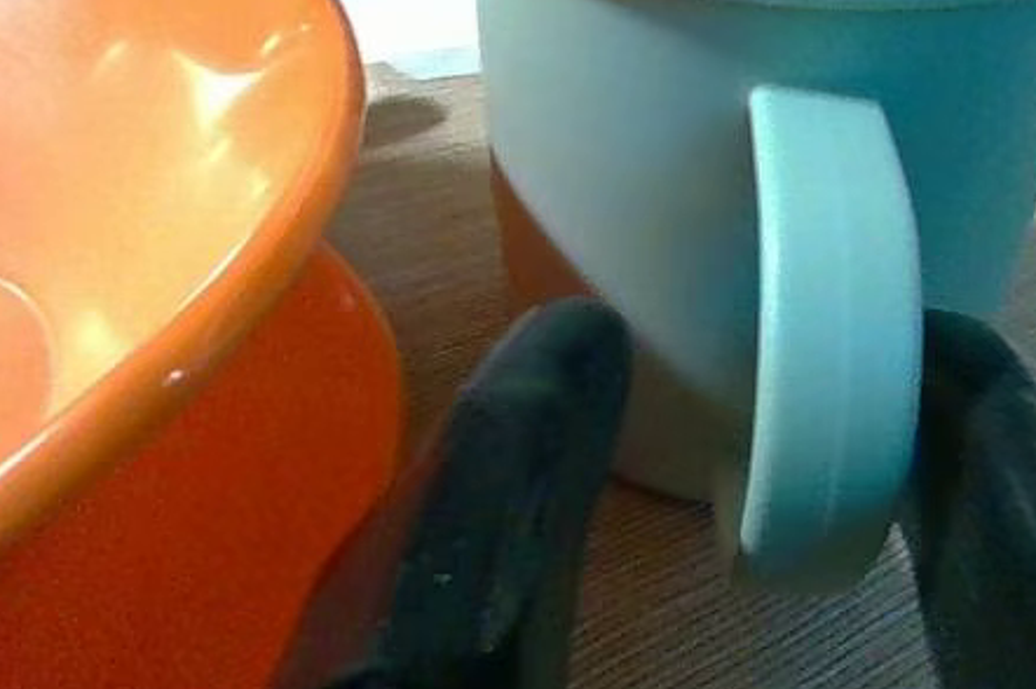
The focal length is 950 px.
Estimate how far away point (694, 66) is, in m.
0.091
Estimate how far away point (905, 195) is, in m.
0.081
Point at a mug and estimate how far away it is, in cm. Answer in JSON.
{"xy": [791, 10], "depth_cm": 8.5}
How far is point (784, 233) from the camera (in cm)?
7.7
